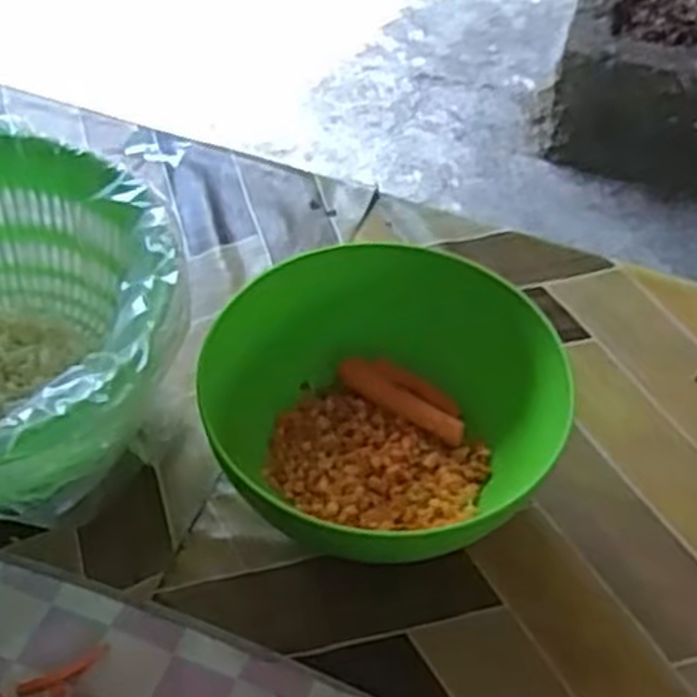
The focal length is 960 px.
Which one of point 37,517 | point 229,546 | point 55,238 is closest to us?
point 37,517

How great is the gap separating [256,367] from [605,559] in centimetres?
21.9

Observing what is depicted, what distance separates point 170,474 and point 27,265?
164 mm

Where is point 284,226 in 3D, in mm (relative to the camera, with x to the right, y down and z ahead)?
(-46, -86, 695)

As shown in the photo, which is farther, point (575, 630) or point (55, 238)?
point (55, 238)

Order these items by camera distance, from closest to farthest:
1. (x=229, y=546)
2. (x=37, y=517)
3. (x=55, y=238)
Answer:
(x=37, y=517)
(x=229, y=546)
(x=55, y=238)

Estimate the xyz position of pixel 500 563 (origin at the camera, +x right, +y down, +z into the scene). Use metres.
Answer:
(0.081, 0.116, 0.516)

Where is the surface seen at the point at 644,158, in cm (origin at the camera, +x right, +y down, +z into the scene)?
(62.6, -39.9, 217.9)

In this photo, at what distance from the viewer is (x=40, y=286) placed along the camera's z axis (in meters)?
0.598

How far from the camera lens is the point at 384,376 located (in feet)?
1.844

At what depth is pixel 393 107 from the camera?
2.368 metres

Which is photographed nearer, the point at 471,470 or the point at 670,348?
the point at 471,470

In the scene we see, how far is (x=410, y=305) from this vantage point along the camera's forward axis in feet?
1.812

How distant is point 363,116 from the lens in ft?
7.737

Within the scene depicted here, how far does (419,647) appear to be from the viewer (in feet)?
1.615

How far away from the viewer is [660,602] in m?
0.515

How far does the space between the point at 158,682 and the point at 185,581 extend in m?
0.062

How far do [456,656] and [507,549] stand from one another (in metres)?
0.066

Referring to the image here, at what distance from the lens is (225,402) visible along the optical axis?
1.797ft

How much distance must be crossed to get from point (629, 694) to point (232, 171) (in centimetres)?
43.6

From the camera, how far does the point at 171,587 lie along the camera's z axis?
0.503 metres

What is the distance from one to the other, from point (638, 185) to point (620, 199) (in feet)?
0.157

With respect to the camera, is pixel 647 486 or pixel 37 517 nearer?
pixel 37 517
